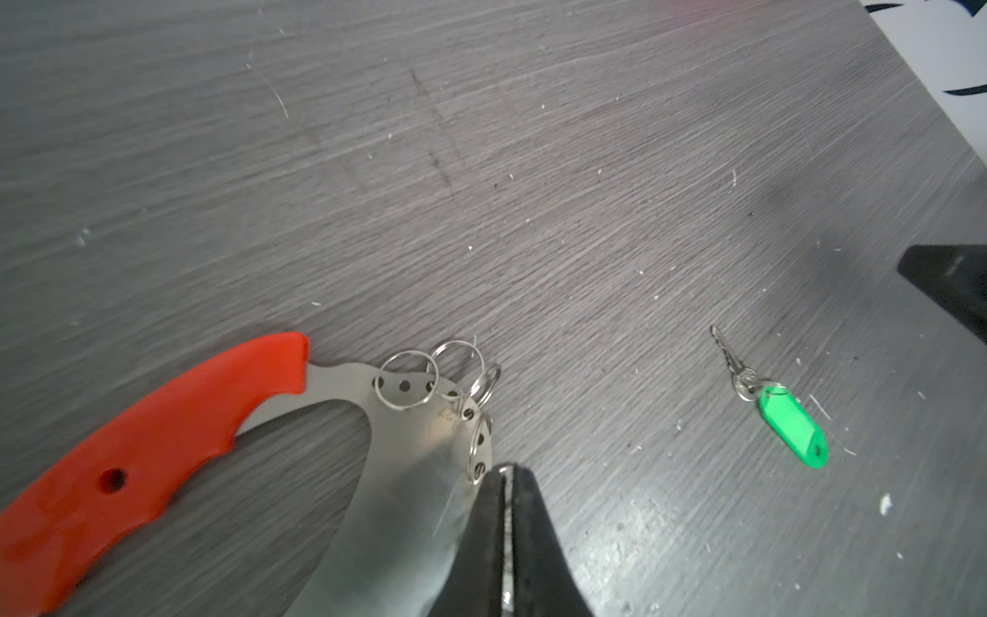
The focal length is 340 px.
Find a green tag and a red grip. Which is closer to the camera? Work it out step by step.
Green tag: pixel (786, 416), depth ≈ 18.2 cm
Red grip: pixel (108, 489), depth ≈ 10.0 cm
Depths: 10.0 < 18.2
Closer to the camera: red grip
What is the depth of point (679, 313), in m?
0.184
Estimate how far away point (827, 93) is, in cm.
29.3
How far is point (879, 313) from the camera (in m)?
0.232
